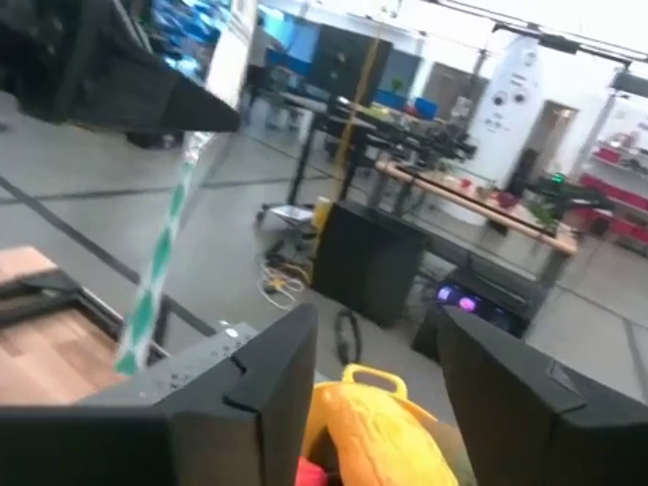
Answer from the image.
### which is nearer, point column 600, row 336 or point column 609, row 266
Point column 600, row 336.

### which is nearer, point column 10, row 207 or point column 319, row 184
Point column 10, row 207.

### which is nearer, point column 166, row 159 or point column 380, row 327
Point column 380, row 327.

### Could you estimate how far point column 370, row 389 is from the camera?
Approximately 0.28 m.

